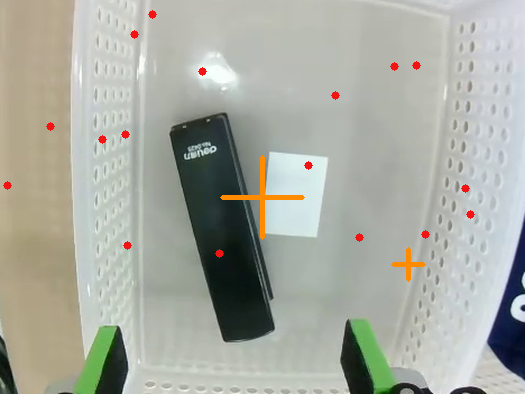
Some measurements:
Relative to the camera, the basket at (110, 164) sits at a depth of 19.4 cm.
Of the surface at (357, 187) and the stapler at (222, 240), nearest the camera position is the stapler at (222, 240).
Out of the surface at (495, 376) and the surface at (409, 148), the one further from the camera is the surface at (495, 376).
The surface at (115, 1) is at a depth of 17.2 cm.
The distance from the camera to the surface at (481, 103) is 20.4 cm.
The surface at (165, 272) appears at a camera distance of 25.2 cm.
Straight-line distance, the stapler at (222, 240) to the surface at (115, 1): 12.8 cm.
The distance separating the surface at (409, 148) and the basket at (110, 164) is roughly 17.5 cm.
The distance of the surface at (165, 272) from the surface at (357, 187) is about 13.1 cm.
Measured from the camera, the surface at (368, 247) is 25.8 cm away.
